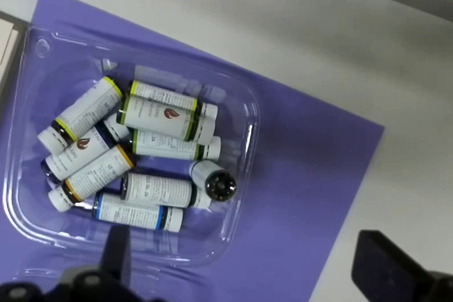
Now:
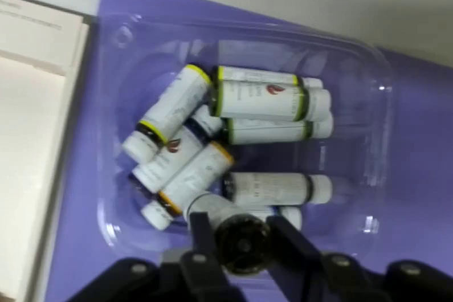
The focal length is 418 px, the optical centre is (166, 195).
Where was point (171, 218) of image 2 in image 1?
[71, 203]
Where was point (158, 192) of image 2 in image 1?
[64, 180]
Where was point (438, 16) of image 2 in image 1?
[321, 65]
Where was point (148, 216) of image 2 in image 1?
[52, 199]
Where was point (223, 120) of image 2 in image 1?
[129, 129]
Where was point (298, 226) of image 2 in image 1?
[178, 226]
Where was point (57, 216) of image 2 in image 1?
out of view
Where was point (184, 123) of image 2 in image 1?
[95, 126]
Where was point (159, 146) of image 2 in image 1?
[69, 142]
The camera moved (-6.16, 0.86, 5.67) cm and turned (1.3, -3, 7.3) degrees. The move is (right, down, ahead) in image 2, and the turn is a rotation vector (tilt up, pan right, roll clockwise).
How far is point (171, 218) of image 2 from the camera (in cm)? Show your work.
Same point in image 1: (71, 203)
Lens distortion: small
Corrected for the turn = (71, 203) rotated by (-1.3, 3, -7.3) degrees = (96, 223)
Parallax in x = 96 - 171 = -75 px
Pixels from centre = 96 - 166 = -70 px
Depth = (focal length * move right - pixels from centre * move ahead) / parallax = (418 * (-6.16) - (-70) * 5.67) / (-75) = (-2574.88 - (-396.9)) / (-75) = -2177.98 / (-75) = 29.0 cm
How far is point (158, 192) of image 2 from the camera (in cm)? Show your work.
Same point in image 1: (64, 180)
Lens distortion: small
Corrected for the turn = (64, 180) rotated by (-1.3, 3, -7.3) degrees = (86, 201)
Parallax in x = 86 - 158 = -72 px
Pixels from centre = 86 - 166 = -80 px
Depth = (focal length * move right - pixels from centre * move ahead) / parallax = (418 * (-6.16) - (-80) * 5.67) / (-72) = (-2574.88 - (-453.6)) / (-72) = -2121.28 / (-72) = 29.5 cm
